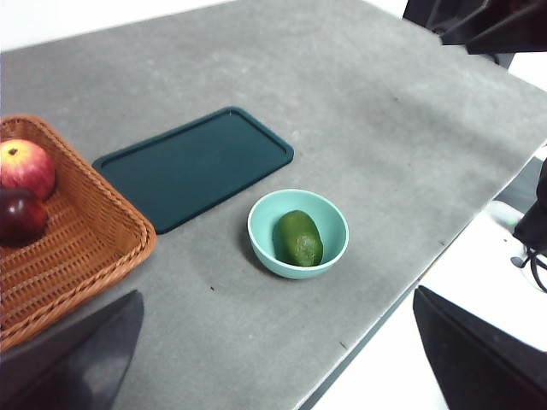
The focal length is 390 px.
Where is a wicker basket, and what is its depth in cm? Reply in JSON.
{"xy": [97, 237], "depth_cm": 46.3}
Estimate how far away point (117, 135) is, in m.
0.604
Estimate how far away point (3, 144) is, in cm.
44.7
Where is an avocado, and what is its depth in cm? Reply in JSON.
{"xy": [297, 239], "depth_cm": 44.9}
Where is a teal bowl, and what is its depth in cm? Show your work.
Pixel: (265, 213)
Endpoints: (251, 244), (346, 221)
Size in the image = √((346 - 251)² + (244 - 221)²) = 98 px
True size ≈ 12.1 cm
Depth = focal length · true size / size in the image = 390 · 12.1 / 98 = 48.2 cm
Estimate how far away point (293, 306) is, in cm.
45.0
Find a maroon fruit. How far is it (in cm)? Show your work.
Pixel: (23, 215)
Endpoints: (23, 188), (23, 244)
Size in the image = 244 - 188 = 56 px
True size ≈ 6.3 cm
Depth = focal length · true size / size in the image = 390 · 6.3 / 56 = 43.9 cm
